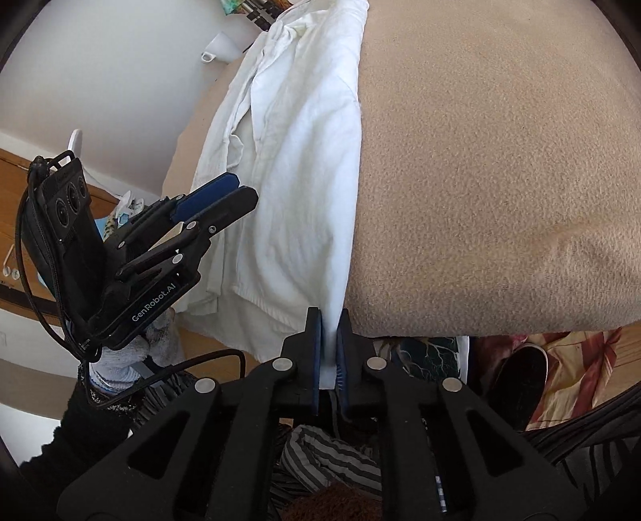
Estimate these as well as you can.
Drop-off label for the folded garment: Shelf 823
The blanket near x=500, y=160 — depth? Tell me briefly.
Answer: Approximately 9.0 cm.
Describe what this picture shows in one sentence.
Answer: A gripper's black jaws reach toward a folded white garment lying on a tan fleece-like cover, while a person's gloved hand holds a second black gripper at the left.
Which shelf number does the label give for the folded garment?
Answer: Shelf 823
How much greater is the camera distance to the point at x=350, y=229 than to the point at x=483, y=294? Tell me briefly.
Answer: The gap is 4.0 cm.
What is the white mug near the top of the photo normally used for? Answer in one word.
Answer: Drinking
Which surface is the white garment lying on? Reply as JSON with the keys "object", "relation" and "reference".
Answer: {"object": "white garment", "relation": "on", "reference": "tan fleece-like cover"}
